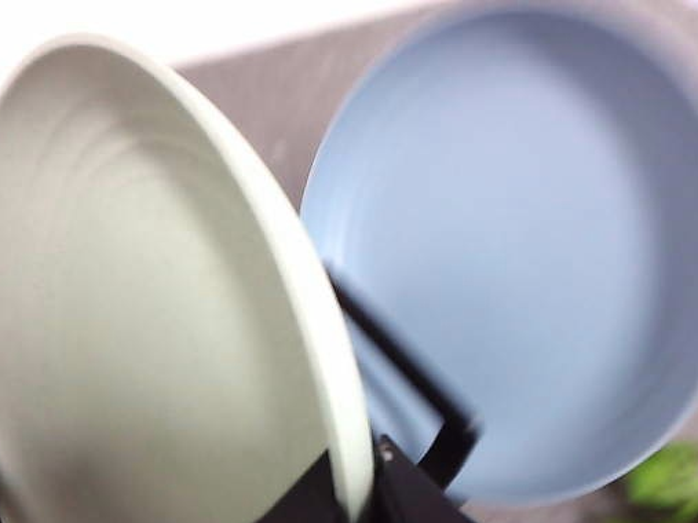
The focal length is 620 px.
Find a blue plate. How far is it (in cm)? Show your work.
Pixel: (525, 196)
Edges: (429, 26), (660, 445)
Size in the image = sqrt((660 - 429)^2 + (445 - 26)^2) = 478 px
Real size ≈ 19.1 cm
Distance = focal length * real size / size in the image = 620 * 19.1 / 478 = 24.8 cm
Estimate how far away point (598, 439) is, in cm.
24.1
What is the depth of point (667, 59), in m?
0.212
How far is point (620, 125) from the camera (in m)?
0.235
